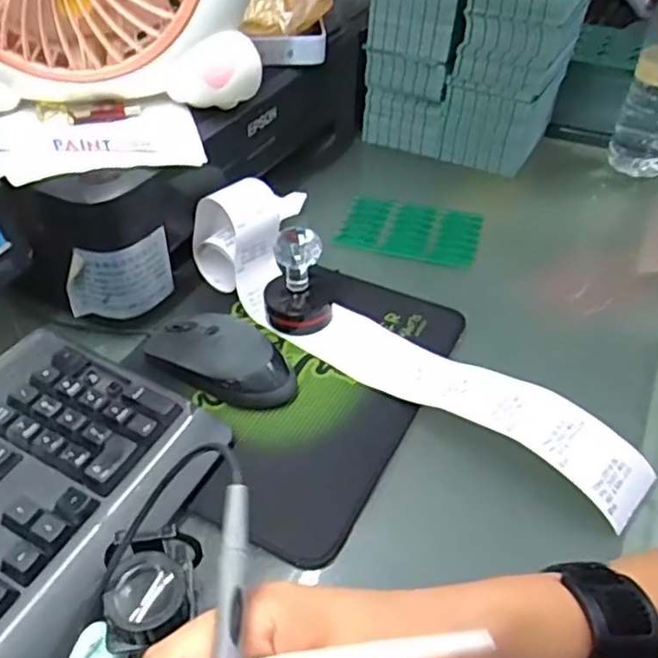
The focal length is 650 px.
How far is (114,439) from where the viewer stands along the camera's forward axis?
0.39 meters

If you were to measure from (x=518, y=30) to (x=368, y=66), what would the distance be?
160mm

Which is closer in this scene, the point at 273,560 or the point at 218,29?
the point at 273,560

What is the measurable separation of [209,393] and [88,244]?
5.24 inches

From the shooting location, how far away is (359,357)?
48.6 centimetres

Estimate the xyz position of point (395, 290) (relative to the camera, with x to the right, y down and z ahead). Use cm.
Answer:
(5.4, -3.1, 54.4)

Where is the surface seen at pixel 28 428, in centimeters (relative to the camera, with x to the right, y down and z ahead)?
(-18.0, 6.0, 38.2)

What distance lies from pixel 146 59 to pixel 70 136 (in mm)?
78

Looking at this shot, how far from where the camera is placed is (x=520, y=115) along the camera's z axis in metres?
0.65

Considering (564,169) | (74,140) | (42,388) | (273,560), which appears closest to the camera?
(273,560)

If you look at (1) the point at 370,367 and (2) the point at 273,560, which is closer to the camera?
(2) the point at 273,560

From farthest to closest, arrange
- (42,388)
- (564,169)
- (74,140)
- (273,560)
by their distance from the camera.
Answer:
(564,169), (74,140), (42,388), (273,560)

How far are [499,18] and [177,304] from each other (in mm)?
393

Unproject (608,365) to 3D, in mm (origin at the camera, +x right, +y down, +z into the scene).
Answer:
(208, 28, 498)

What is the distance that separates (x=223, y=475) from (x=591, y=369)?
0.29m

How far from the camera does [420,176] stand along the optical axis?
2.402ft

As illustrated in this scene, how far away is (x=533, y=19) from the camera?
1.960ft

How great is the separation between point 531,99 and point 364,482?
42.9 centimetres

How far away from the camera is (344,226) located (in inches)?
24.25

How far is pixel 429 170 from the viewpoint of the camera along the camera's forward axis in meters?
0.73

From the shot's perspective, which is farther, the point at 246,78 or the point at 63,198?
the point at 246,78

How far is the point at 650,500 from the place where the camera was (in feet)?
1.33

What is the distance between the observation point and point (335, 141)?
701mm
